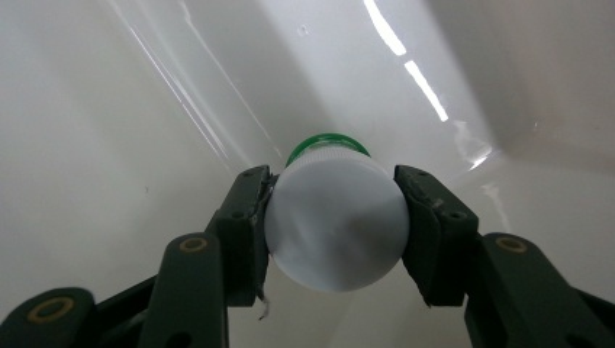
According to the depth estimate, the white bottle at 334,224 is 8.4 centimeters from the camera.
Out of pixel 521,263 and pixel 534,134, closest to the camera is pixel 521,263.
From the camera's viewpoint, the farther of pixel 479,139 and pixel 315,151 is pixel 479,139.
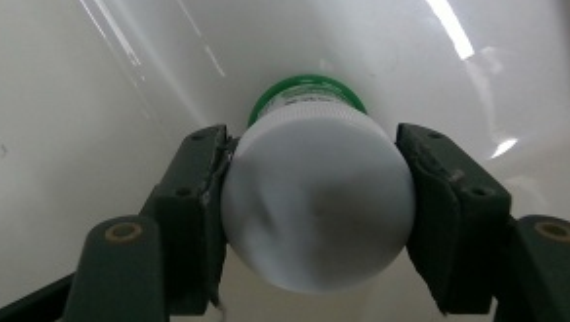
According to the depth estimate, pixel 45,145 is 10.3 centimeters from the camera.
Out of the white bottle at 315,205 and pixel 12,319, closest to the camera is pixel 12,319.
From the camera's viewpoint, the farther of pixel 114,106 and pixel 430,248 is pixel 114,106.
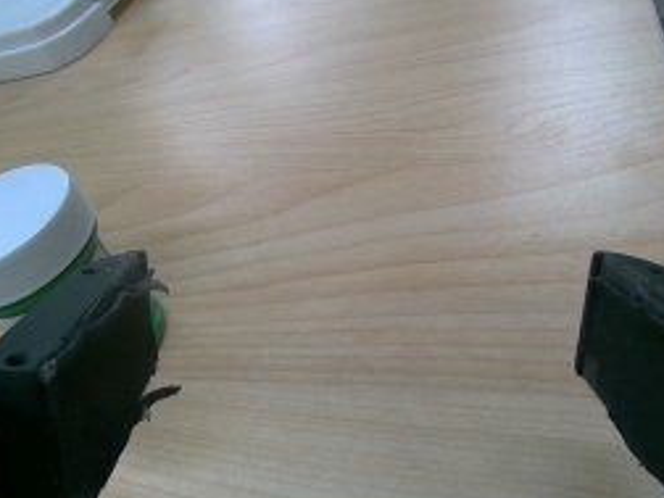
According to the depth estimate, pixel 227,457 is 13.6 centimeters from the camera.
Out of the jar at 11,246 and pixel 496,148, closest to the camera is the jar at 11,246.
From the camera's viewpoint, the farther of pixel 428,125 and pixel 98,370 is pixel 428,125.
